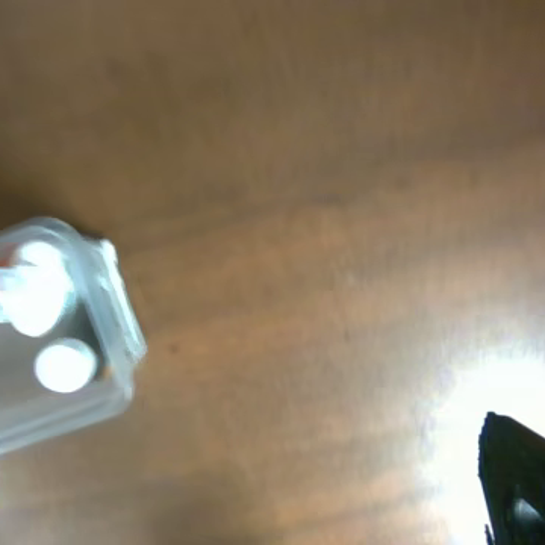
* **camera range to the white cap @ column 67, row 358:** 11.7 inches
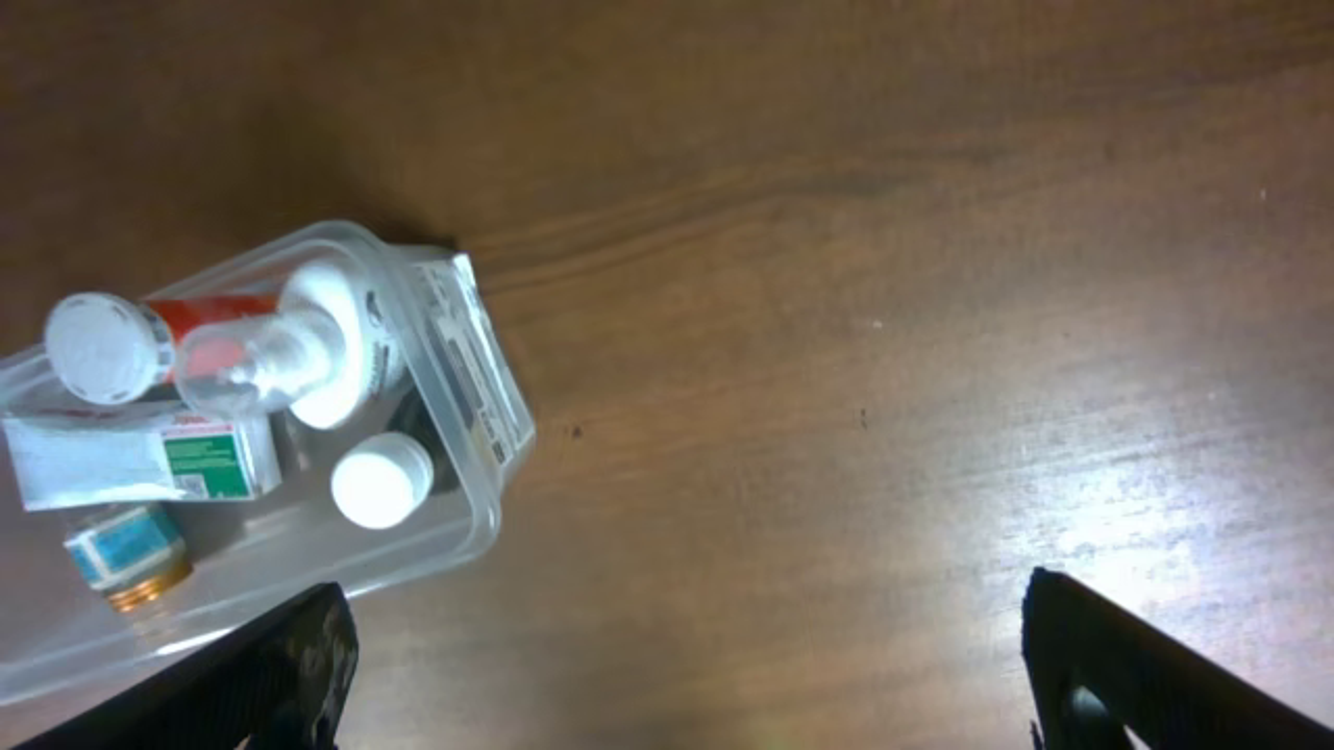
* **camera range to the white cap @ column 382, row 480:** 9.2 inches
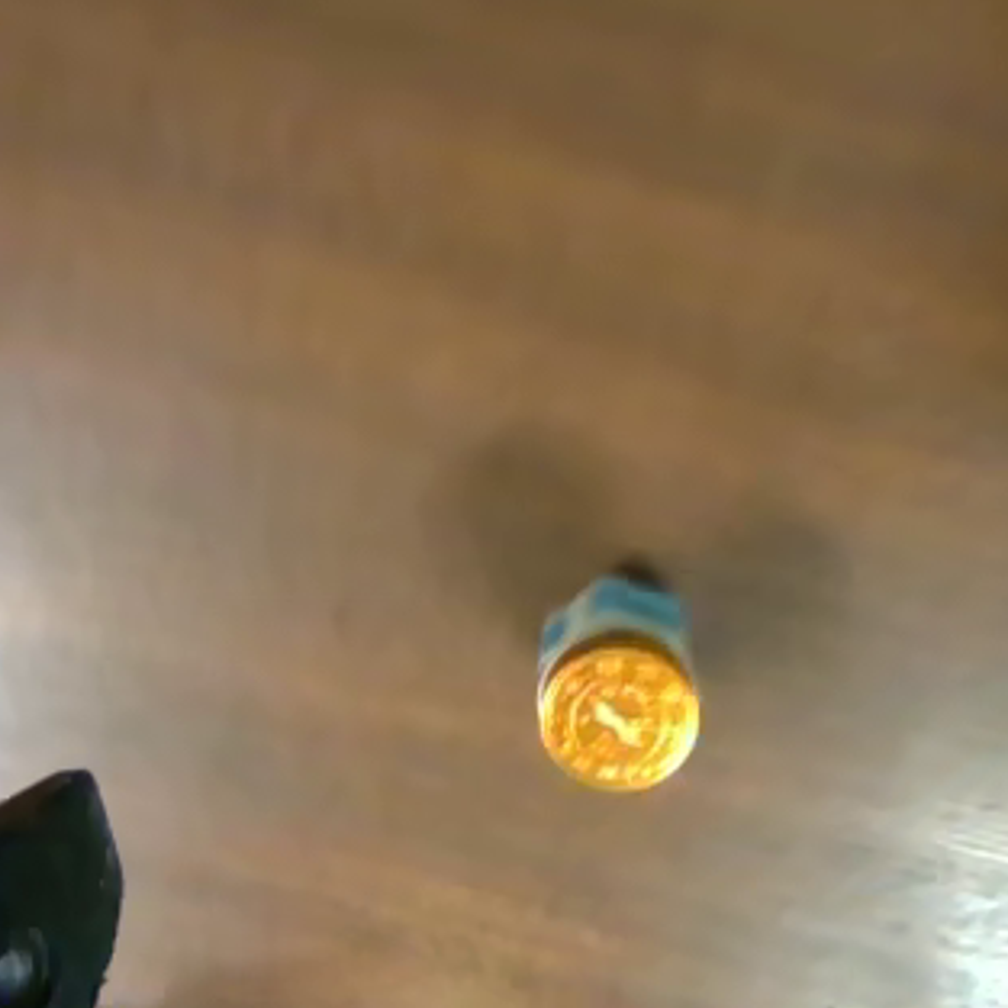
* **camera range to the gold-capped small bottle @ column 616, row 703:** 9.9 inches
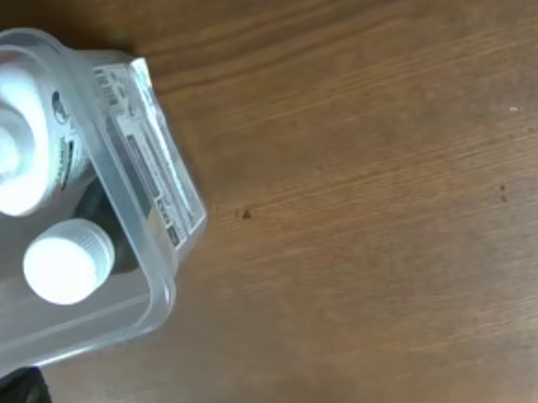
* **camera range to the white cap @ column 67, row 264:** 9.1 inches
